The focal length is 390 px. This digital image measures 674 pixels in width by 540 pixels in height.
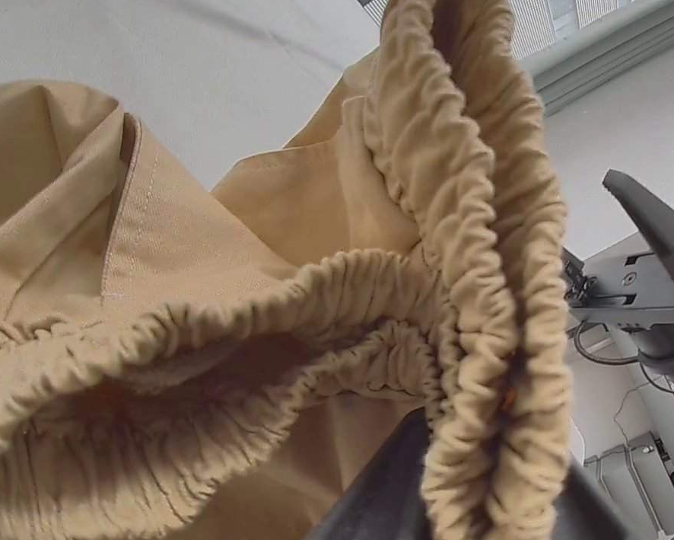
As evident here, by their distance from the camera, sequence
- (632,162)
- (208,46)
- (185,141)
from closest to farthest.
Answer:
1. (185,141)
2. (208,46)
3. (632,162)

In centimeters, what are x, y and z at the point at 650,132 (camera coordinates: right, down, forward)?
(145.0, -63.1, 138.9)

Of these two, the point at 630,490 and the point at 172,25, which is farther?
the point at 630,490

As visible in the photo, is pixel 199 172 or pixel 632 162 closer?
pixel 199 172

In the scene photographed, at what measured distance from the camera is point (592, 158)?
1554mm

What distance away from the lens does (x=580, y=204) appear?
1586 mm

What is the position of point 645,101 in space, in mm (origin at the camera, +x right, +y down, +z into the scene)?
(1458, -800, 1397)

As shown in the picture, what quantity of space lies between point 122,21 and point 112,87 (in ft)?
0.22

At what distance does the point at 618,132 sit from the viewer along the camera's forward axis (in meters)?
1.48

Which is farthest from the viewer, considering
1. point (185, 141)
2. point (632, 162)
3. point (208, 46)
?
point (632, 162)

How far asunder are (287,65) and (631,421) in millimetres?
2565

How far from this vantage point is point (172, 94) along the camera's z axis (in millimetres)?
287

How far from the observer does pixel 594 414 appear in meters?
2.01

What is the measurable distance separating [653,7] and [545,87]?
0.64 meters

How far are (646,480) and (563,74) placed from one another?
2.09m

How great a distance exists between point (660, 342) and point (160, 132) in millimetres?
363

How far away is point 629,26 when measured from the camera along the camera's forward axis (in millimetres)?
1175

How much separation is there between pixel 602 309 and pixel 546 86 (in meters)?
1.69

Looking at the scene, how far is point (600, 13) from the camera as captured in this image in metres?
1.23

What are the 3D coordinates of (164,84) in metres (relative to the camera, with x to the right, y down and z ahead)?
(-0.138, -0.132, 0.283)

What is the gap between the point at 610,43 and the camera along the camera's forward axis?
125.9cm

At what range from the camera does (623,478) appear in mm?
1556

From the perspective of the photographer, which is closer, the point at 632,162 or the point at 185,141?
the point at 185,141
